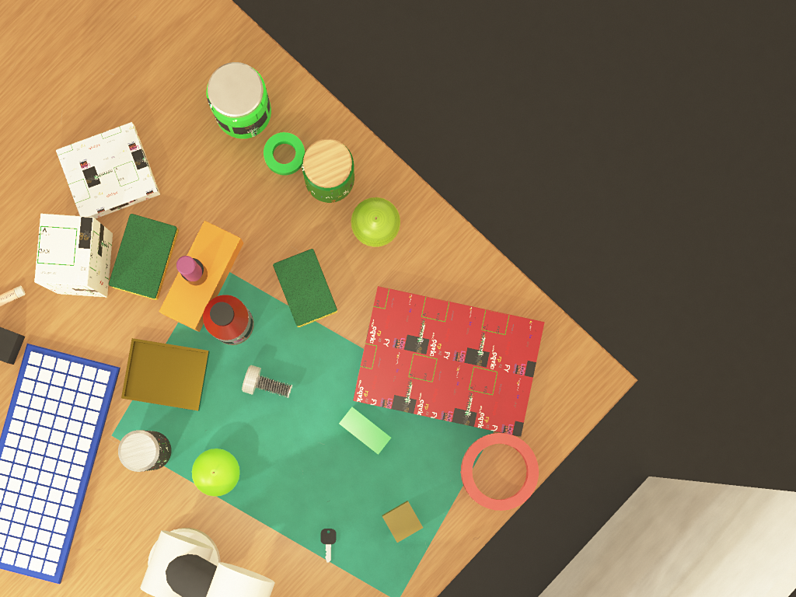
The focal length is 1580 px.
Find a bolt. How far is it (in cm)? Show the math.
Position in the image: (263, 383)
Opposite edges: (244, 377), (289, 392)
Span in the image = sqrt((289 - 244)^2 + (392 - 377)^2) = 47 px
Physical span ≈ 6.4 cm
Distance from the camera = focal length * physical span / span in the image = 1580 * 6.4 / 47 = 215.1 cm
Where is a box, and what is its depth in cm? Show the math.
Position in the image: (108, 172)
Opposite edges: (69, 186), (146, 158)
Span in the image = sqrt((146 - 69)^2 + (186 - 158)^2) = 82 px
Physical span ≈ 11.1 cm
Distance from the camera = focal length * physical span / span in the image = 1580 * 11.1 / 82 = 213.9 cm
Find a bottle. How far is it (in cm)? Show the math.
Position in the image: (228, 319)
Opposite edges: (213, 335), (243, 305)
Span in the image = sqrt((243 - 213)^2 + (335 - 305)^2) = 42 px
Physical span ≈ 5.5 cm
Distance from the camera = focal length * physical span / span in the image = 1580 * 5.5 / 42 = 206.9 cm
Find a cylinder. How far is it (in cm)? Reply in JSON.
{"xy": [189, 268], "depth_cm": 197.2}
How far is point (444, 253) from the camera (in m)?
2.182
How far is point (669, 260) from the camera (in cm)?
308.0
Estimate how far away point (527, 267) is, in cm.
307.3
